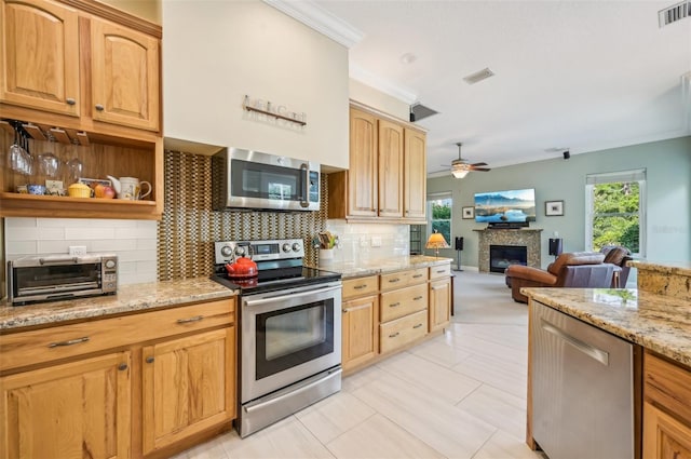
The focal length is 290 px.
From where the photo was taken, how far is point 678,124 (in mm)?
4781

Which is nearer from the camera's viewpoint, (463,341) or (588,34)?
(588,34)

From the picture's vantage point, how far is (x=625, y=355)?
1075 millimetres

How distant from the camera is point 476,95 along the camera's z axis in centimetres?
371

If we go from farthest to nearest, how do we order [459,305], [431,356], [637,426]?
1. [459,305]
2. [431,356]
3. [637,426]

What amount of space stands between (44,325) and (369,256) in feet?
8.70

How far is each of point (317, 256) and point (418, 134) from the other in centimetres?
193

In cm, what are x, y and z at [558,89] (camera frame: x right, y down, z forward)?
(262, -172, 353)

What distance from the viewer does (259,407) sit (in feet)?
5.97

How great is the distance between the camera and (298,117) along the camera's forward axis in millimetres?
2316

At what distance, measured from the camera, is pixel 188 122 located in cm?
184

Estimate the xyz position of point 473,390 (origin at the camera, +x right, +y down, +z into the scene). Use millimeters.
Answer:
(1022, 1285, 2295)

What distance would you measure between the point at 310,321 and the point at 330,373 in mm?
471

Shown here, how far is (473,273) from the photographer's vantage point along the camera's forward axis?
8.01m

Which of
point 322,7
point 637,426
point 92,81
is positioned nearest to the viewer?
point 637,426

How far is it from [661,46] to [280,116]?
11.8ft

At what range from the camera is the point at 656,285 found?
164 cm

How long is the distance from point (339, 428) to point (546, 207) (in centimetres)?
728

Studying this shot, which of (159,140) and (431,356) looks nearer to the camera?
(159,140)

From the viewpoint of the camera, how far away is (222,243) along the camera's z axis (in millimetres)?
2238

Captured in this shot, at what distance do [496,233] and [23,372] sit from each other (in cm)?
865

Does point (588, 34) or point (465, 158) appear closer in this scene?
point (588, 34)

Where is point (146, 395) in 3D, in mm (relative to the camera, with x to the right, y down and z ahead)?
(-1035, 864, 1493)
